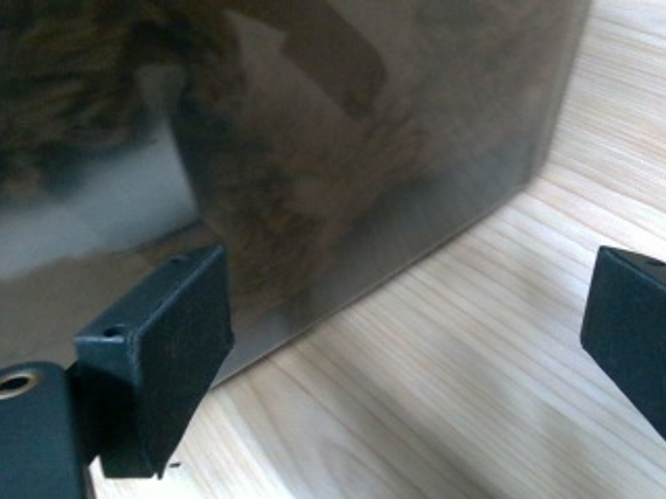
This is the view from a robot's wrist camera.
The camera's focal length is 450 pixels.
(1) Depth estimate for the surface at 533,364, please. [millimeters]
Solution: The camera is 126 mm from the surface at 533,364.
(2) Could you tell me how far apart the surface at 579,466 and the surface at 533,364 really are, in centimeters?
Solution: approx 2.8 cm
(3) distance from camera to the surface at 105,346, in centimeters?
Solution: Estimated at 6.5 cm.
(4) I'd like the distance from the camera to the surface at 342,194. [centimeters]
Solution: It's 12.0 cm away.
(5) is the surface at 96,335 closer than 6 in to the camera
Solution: Yes.
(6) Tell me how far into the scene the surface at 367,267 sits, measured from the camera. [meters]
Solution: It's about 0.146 m away.
